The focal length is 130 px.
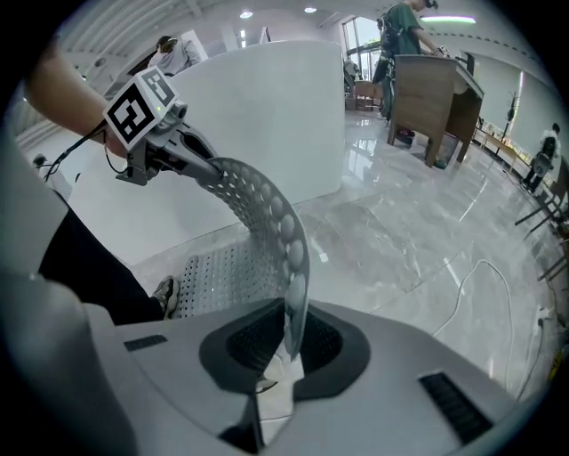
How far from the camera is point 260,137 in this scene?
36.3 cm

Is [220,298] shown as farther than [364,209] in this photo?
No

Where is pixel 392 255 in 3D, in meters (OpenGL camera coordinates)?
(0.342, -0.079, -0.366)

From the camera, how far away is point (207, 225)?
1.856ft

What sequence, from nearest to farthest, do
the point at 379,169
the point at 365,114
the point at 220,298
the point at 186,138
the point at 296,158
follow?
the point at 186,138 → the point at 220,298 → the point at 296,158 → the point at 379,169 → the point at 365,114

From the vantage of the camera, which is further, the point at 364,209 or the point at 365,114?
the point at 365,114

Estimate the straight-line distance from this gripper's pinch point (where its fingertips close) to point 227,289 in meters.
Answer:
0.379

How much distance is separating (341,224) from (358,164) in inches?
20.45

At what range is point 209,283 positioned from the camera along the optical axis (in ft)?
1.402

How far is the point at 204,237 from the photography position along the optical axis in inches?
23.16

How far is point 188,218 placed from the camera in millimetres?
513

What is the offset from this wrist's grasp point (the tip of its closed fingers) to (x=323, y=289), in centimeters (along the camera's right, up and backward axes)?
(11.0, -11.4, -24.7)

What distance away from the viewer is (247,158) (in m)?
0.403

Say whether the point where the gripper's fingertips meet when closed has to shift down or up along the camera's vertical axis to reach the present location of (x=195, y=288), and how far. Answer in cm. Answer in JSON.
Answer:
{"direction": "down", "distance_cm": 16.1}

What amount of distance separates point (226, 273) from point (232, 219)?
24.7cm

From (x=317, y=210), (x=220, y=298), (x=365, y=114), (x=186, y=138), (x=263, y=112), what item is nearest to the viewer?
(x=186, y=138)

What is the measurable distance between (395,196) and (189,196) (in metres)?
0.881

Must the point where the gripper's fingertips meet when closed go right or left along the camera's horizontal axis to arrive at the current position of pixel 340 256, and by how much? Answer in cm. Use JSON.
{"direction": "right", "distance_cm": 17.8}

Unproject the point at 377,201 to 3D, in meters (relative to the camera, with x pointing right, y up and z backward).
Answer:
(0.395, 0.126, -0.514)

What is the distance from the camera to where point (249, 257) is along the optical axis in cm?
46.7

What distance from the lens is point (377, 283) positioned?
0.328 meters

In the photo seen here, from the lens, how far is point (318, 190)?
572 millimetres

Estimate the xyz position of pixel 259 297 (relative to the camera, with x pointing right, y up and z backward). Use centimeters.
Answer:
(-8.0, -19.6, -36.4)

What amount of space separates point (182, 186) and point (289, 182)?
40.9 cm

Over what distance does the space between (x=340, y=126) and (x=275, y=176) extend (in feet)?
0.975

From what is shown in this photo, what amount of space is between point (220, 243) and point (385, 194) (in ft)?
2.527

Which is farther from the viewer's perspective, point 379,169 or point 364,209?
point 379,169
